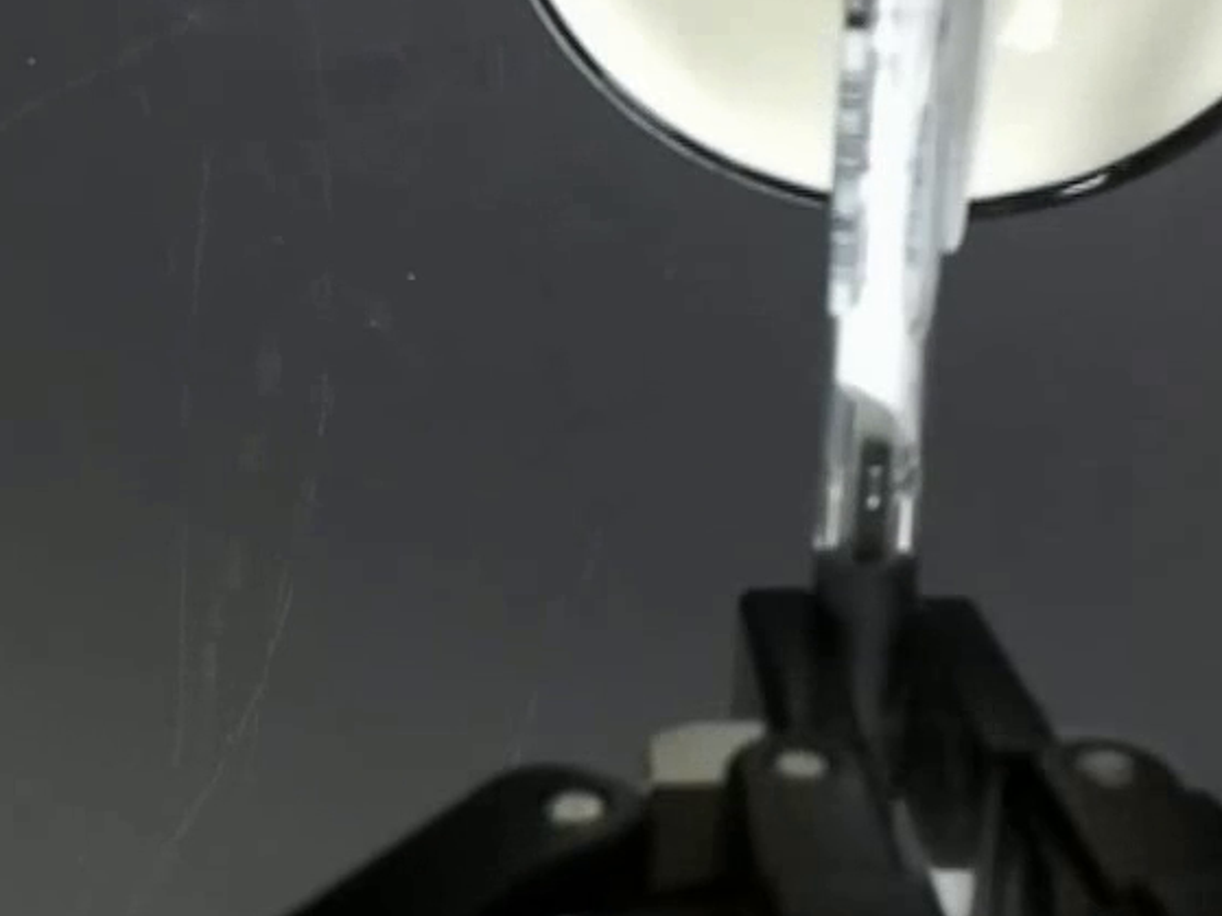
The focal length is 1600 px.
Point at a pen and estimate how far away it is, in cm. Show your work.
Pixel: (893, 136)
Opposite edges: (834, 134), (973, 145)
Span in the image = sqrt((973 - 834)^2 + (145 - 134)^2) = 139 px
Real span ≈ 1.3 cm
Distance from the camera = focal length * real span / span in the image = 1600 * 1.3 / 139 = 15.0 cm
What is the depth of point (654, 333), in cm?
34.8
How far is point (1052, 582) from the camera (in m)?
0.380
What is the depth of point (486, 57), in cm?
30.5
